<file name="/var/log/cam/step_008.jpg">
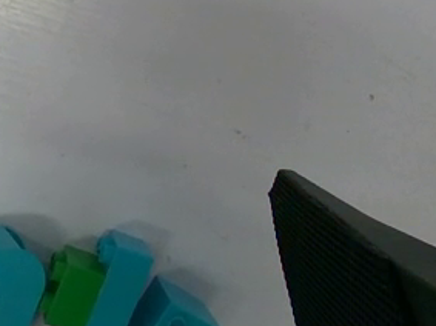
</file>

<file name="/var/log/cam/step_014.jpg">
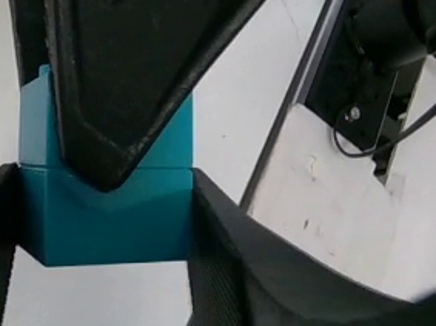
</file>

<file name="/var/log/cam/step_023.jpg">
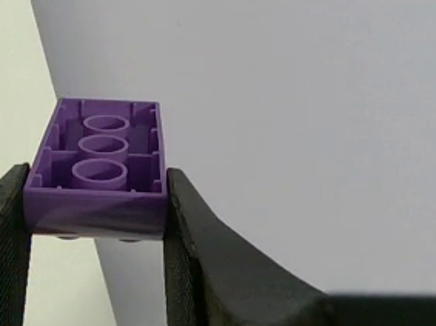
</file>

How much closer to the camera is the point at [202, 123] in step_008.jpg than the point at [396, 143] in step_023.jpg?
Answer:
5.2 in
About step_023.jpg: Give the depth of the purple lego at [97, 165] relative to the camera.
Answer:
5.6 in
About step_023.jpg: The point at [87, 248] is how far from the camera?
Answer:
19.3 in
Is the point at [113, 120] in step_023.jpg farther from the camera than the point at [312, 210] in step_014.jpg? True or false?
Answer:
false
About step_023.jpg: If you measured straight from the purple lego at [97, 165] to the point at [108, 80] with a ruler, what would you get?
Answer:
14.0 in
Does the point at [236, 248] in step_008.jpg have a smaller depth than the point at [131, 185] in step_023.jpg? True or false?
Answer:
false
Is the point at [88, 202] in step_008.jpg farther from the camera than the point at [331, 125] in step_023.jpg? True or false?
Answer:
false
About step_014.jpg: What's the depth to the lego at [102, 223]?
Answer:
4.7 in
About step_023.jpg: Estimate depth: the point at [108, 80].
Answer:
19.2 in
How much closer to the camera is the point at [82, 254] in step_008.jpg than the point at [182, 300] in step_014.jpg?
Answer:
3.9 in
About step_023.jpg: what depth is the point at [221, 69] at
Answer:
18.3 in
